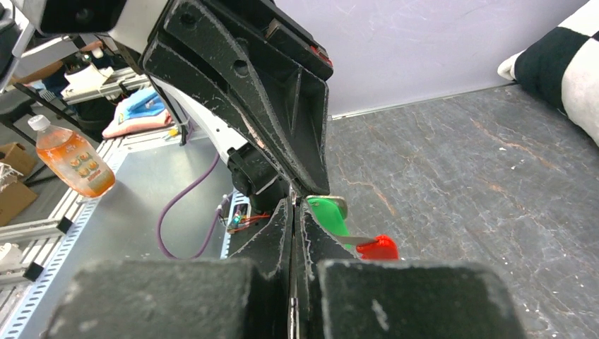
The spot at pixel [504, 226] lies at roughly 443 millimeters from the camera.
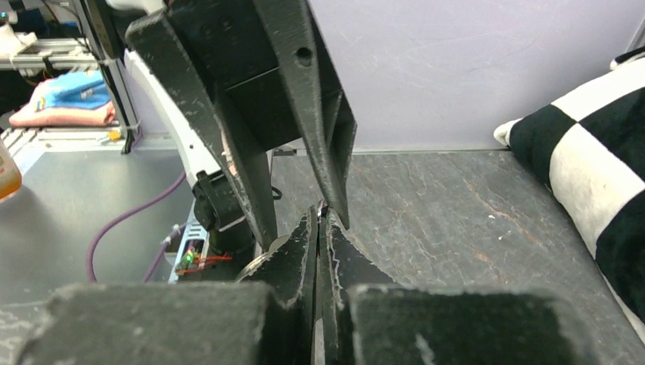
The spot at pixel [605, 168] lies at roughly 510 millimeters from the camera.
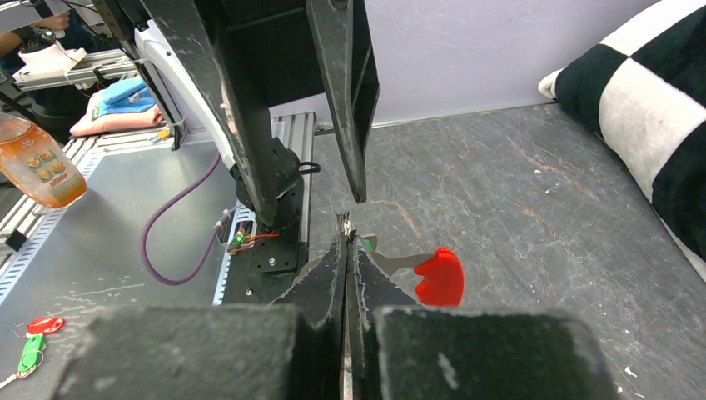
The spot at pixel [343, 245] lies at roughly 128 millimeters from the camera.
